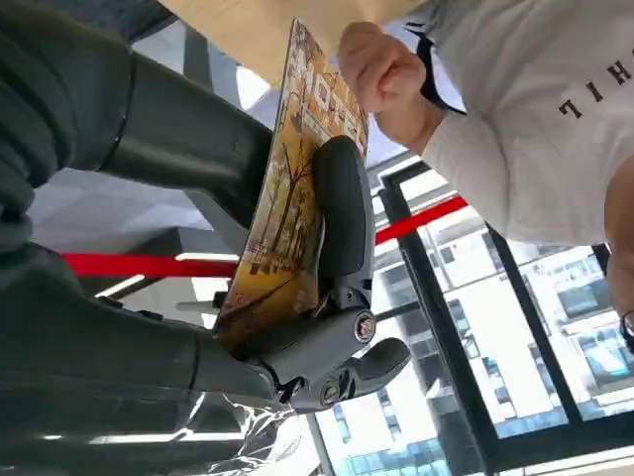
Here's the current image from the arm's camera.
Prompt: What's the camera's distance to the spot at pixel <410, 178> in feet?
Response: 11.5 ft

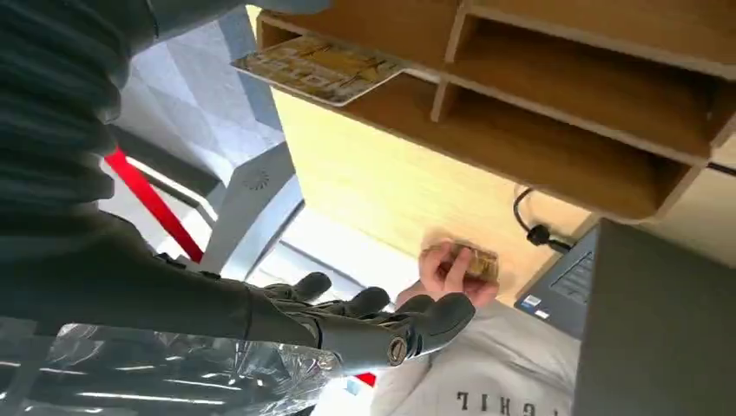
Prompt: What's the camera's distance to the spot at pixel <472, 82> in feet?
Response: 0.5 ft

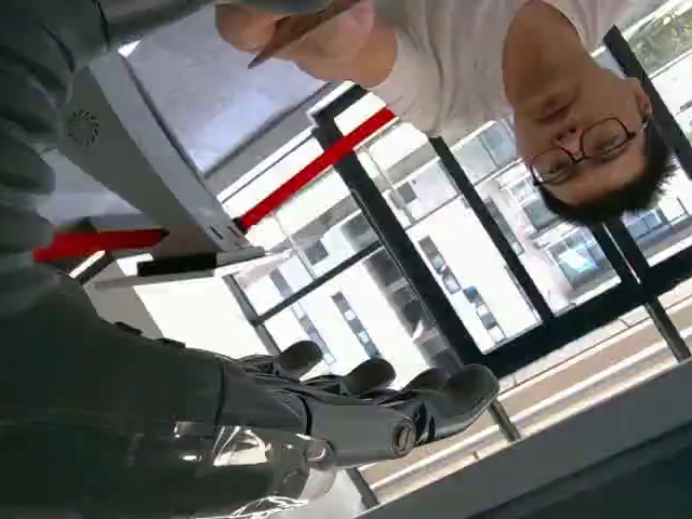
Prompt: What's the camera's distance to the spot at pixel <93, 93> in feet?
Response: 4.0 ft

